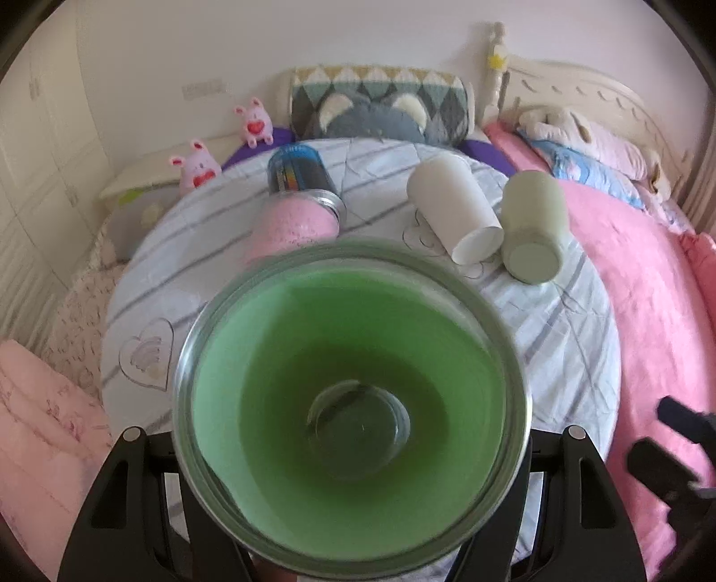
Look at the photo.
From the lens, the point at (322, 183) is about 221mm away.
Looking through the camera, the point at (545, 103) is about 770mm away.
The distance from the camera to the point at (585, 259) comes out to 243mm.
